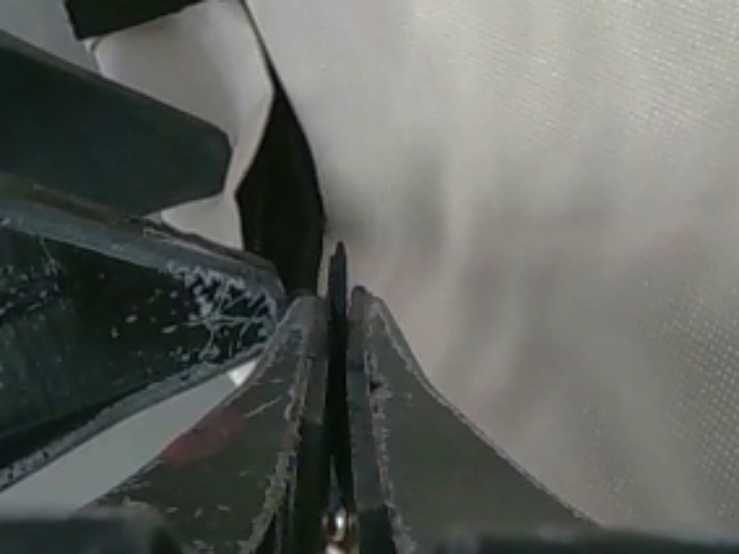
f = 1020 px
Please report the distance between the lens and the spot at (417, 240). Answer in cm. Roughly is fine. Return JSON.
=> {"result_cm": 20}
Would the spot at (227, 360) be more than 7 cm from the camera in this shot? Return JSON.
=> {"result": true}
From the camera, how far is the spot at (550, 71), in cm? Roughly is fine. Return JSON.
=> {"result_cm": 17}
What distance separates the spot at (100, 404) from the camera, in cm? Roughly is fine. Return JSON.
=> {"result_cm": 15}
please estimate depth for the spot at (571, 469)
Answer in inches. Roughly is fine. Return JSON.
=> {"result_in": 7}
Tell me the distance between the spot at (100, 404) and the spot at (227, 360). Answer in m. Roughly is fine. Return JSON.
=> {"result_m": 0.02}
